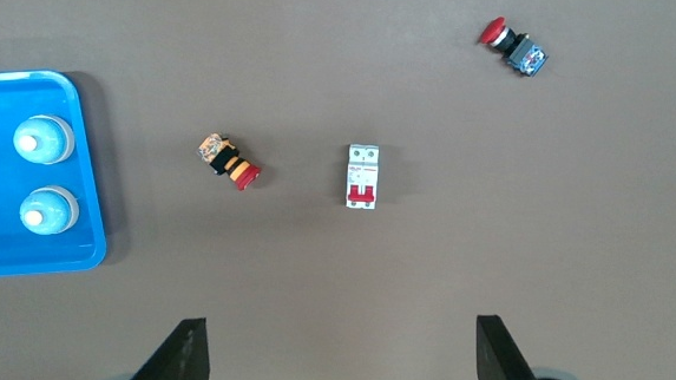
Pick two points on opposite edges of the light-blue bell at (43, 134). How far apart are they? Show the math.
Real size ≈ 5.8 cm
Edge pixels: (43, 116), (43, 163)
Size in pixels = 163 - 116 = 47 px
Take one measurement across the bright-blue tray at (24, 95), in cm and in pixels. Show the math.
Real size ≈ 26.7 cm
Edge pixels: (48, 70), (48, 272)
Size in pixels = 272 - 70 = 202 px
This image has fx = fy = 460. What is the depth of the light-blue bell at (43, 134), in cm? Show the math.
Distance = focal length · real size / size in pixels = 460 · 5.8 / 47 = 56.8 cm
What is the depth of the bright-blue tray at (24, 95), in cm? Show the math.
Distance = focal length · real size / size in pixels = 460 · 26.7 / 202 = 60.8 cm
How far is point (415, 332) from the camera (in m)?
0.648
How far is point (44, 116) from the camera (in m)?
0.571
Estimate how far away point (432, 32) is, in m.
0.571
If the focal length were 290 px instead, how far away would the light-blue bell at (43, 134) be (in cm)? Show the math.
Distance = focal length · real size / size in pixels = 290 · 5.8 / 47 = 35.8 cm
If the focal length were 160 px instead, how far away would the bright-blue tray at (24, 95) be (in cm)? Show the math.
Distance = focal length · real size / size in pixels = 160 · 26.7 / 202 = 21.1 cm
